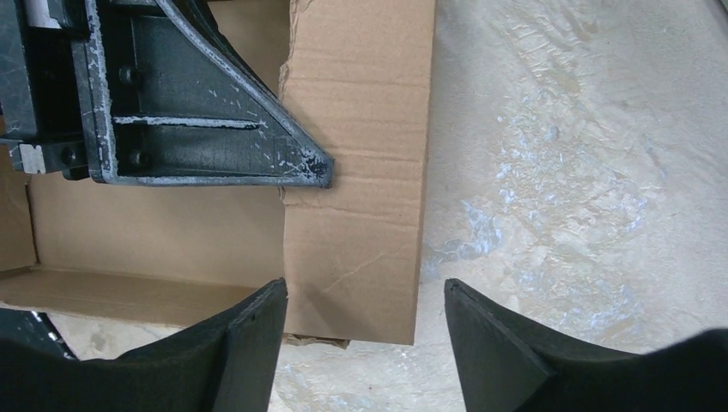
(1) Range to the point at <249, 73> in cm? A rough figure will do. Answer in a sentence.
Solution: It's roughly 15 centimeters from the lens.
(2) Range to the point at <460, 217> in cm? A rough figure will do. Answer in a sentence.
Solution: It's roughly 21 centimeters from the lens.
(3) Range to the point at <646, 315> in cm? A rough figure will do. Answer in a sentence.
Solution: It's roughly 20 centimeters from the lens.
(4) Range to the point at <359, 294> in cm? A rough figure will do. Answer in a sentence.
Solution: It's roughly 16 centimeters from the lens.
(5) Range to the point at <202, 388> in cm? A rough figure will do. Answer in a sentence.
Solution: It's roughly 7 centimeters from the lens.
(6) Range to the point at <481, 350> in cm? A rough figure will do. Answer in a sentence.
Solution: It's roughly 10 centimeters from the lens.
